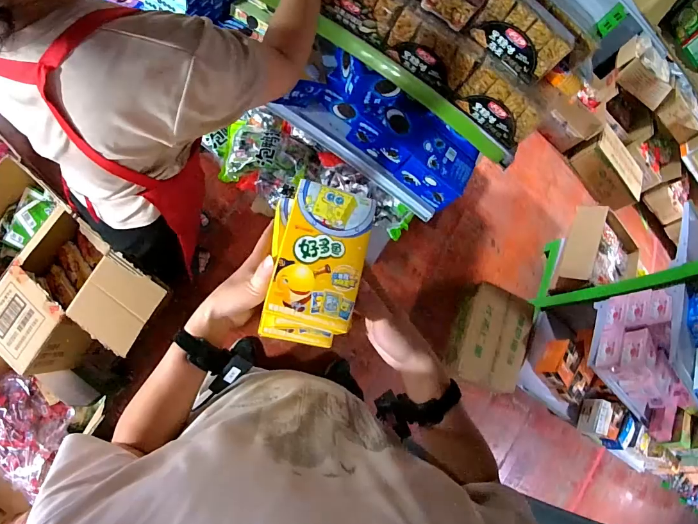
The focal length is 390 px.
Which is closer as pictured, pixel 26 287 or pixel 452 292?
pixel 26 287

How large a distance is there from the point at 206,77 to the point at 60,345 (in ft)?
2.518

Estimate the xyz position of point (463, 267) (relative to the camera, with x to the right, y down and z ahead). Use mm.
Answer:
(551, 32, 1834)

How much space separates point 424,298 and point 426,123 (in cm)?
84.4

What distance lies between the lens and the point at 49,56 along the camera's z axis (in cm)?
26.2

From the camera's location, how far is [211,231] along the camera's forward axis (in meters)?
1.593

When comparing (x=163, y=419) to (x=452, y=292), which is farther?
(x=452, y=292)

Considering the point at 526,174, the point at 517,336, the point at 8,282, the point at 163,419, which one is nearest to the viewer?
the point at 163,419

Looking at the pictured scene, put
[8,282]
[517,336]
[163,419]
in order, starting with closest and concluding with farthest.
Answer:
[163,419] → [8,282] → [517,336]

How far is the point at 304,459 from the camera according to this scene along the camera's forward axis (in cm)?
32.1

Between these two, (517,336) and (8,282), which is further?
(517,336)

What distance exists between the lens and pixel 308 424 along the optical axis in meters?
0.400

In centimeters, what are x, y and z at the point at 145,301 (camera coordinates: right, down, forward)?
(-43.2, 9.0, 76.2)

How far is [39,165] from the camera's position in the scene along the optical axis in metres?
0.954

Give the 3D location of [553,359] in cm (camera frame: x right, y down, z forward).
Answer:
(100.5, 47.4, 168.4)

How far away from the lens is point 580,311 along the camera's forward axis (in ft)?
5.669

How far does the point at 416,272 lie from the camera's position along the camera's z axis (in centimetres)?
173.9

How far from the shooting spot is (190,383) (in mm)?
448

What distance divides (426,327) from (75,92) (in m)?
1.517

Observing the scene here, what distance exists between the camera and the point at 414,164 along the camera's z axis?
107.7 centimetres

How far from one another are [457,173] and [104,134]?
97.4cm

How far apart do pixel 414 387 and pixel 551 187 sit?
224.4cm

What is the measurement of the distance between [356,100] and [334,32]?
270 millimetres
